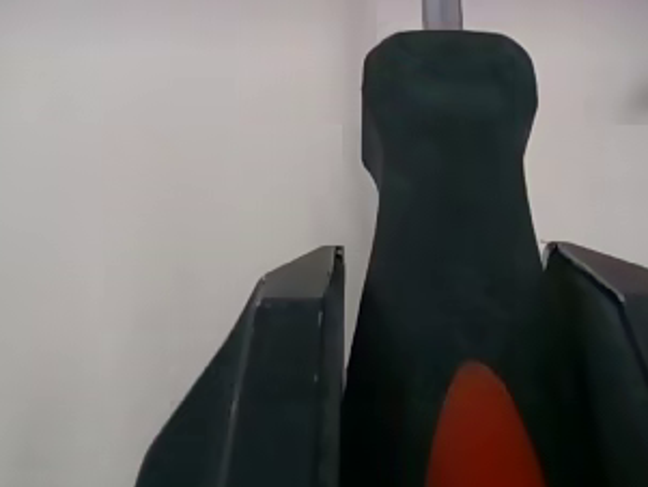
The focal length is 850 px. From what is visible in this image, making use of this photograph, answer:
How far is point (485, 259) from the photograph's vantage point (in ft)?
0.279

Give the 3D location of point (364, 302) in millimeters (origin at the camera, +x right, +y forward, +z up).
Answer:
(4, 90, -6)

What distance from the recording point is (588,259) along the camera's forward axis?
0.289ft

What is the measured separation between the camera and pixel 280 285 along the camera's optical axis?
3.36 inches

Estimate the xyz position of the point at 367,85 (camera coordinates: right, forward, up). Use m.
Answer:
(0.005, 0.105, 0.019)

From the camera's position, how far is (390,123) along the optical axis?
0.326ft

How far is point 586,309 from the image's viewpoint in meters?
0.079

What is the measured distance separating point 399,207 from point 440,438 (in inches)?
1.08

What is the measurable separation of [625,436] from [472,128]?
0.042 metres

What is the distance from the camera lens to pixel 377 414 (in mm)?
78

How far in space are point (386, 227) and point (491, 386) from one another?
0.076ft

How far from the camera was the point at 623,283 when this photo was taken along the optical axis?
0.079 m

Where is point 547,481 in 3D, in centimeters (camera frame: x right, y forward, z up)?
(1.9, 7.2, -2.0)

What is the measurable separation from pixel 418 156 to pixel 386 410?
0.102ft

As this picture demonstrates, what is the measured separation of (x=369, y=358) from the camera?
83mm

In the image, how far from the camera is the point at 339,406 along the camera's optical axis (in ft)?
0.246
